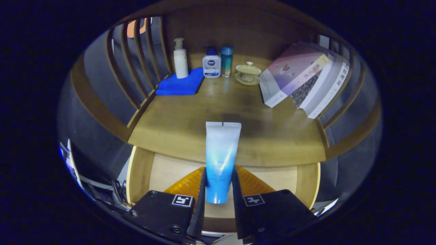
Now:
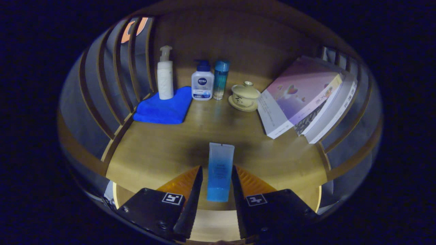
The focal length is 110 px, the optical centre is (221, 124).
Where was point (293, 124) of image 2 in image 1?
[286, 95]
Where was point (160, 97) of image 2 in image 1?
[178, 76]
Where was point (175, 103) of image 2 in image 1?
[190, 80]
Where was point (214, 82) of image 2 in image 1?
[221, 63]
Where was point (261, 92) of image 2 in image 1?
[262, 70]
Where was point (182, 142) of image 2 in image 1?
[196, 107]
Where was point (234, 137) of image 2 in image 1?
[238, 105]
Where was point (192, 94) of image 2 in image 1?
[204, 73]
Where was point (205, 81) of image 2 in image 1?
[213, 63]
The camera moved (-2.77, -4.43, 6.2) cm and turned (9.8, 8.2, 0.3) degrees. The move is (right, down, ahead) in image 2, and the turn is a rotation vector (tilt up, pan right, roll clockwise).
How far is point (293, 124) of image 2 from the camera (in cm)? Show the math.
Match in image 1: (286, 95)
Lens distortion: too large to triangulate
Depth by eye: about 19.9 cm
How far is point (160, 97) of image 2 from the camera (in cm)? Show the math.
Match in image 1: (178, 76)
Lens distortion: too large to triangulate
Depth by eye: about 27.7 cm
